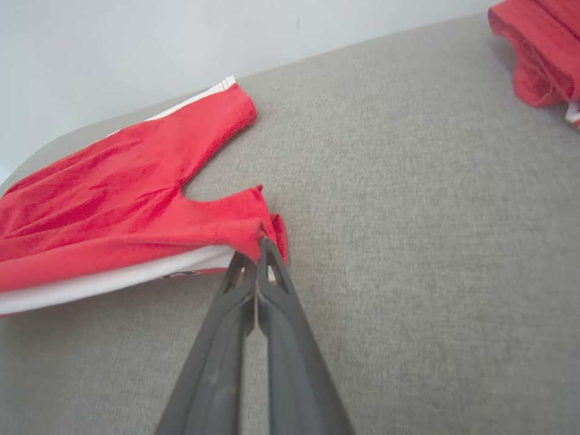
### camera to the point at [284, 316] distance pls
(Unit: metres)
Measured from the camera, the point at [284, 316] is 0.074 metres away.

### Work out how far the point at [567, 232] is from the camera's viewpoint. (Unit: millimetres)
The point at [567, 232] sits 140 millimetres from the camera.

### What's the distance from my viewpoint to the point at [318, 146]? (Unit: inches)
The depth of the point at [318, 146] is 9.1 inches.

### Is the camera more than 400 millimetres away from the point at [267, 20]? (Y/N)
Y

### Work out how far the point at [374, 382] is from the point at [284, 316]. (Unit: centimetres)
From the point at [374, 382] to the point at [284, 316] it is 7.8 centimetres.

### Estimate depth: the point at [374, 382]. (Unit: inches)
The range from the camera to the point at [374, 382] is 4.9 inches.

